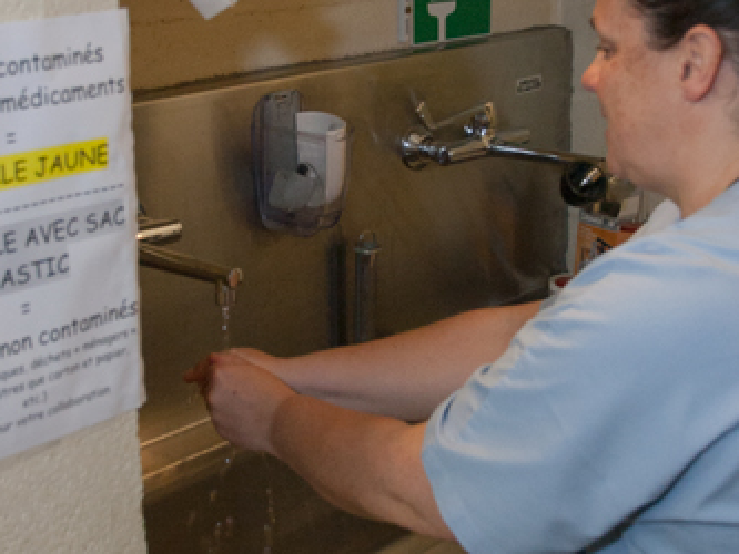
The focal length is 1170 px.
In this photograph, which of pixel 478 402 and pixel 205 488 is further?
pixel 205 488

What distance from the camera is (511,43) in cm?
186

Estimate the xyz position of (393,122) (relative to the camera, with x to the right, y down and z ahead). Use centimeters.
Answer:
(3, -22, 166)

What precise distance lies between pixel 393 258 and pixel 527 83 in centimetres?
41

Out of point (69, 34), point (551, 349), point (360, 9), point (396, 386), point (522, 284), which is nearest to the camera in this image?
point (69, 34)

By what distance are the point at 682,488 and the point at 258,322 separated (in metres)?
0.78

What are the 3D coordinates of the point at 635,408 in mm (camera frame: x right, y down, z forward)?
(198, 98, 866)

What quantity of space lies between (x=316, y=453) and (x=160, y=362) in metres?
0.39

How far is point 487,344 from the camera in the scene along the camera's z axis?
1385 millimetres

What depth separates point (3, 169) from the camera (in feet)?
2.41

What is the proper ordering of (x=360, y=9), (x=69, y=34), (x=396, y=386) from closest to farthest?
(x=69, y=34)
(x=396, y=386)
(x=360, y=9)

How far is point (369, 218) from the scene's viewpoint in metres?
1.66

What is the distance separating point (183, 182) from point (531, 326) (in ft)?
1.96

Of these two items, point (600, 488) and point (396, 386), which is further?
point (396, 386)

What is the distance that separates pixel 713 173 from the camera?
3.25ft

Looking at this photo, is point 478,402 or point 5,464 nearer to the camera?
point 5,464

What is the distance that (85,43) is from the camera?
0.77m

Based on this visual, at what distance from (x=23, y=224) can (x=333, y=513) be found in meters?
0.90

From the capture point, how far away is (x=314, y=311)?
5.40 ft

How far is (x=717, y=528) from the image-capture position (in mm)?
918

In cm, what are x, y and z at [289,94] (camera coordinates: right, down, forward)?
(-10, -23, 148)

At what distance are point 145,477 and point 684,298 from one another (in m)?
0.81

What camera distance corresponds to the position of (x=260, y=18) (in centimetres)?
151
